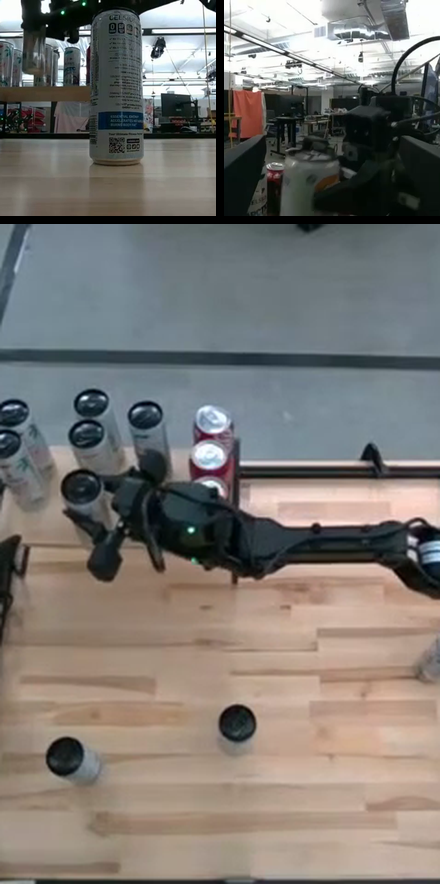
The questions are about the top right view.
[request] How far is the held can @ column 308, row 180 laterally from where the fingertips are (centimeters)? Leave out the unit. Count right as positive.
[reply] -1.6
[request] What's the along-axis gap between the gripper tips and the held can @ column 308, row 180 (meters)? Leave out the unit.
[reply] 0.046
